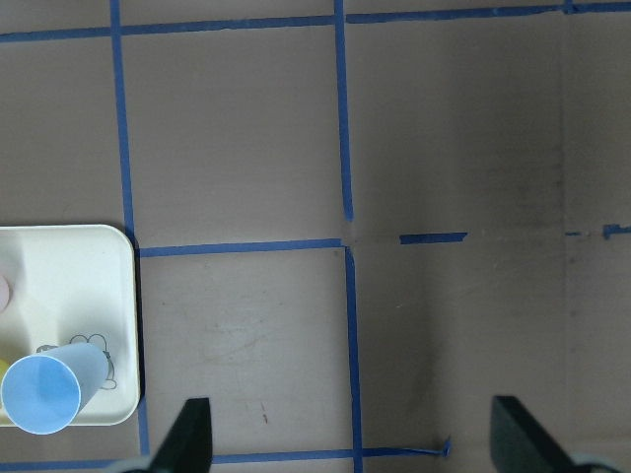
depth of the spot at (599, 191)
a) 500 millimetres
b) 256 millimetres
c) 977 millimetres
a) 500 millimetres

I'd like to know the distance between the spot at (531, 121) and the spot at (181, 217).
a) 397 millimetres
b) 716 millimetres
a) 397 millimetres

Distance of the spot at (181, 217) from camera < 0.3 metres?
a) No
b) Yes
a) No

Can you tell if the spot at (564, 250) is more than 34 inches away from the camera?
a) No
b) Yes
a) No

